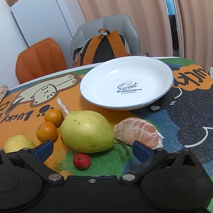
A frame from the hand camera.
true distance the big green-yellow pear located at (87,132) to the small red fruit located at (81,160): 2 inches.
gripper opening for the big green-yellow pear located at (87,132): 3 inches.
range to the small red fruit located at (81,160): 7 inches.
